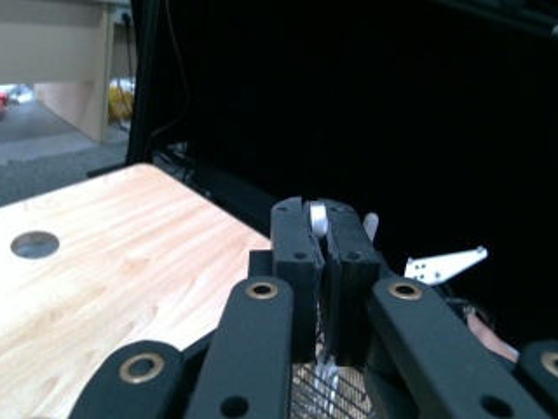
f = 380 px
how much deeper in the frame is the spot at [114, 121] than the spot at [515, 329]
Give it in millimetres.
Around 979 millimeters.
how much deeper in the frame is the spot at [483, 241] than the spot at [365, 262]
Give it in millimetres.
Around 1018 millimeters.
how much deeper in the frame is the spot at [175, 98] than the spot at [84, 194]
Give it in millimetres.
Around 975 millimeters.
